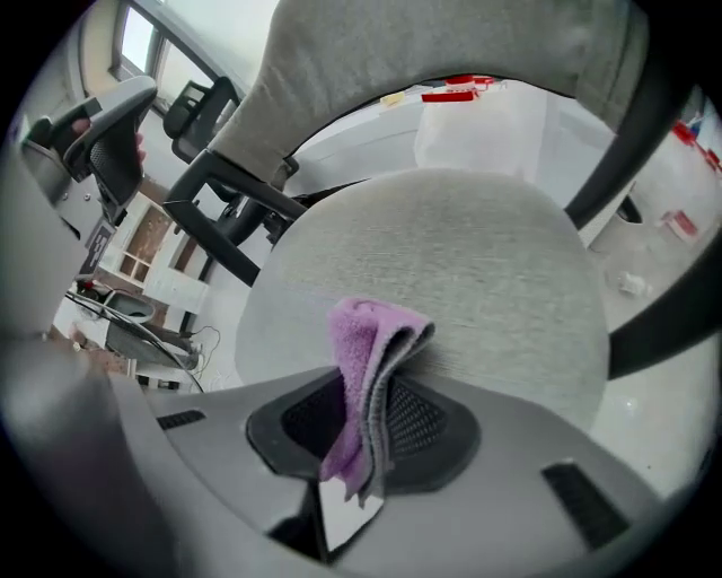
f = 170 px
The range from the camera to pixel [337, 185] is 941 millimeters.
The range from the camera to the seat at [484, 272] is 115 millimeters.
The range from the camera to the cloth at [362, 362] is 94 millimeters.
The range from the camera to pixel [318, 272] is 194 millimeters.
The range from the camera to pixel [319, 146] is 739 millimeters.
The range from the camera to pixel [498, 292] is 105 millimeters.
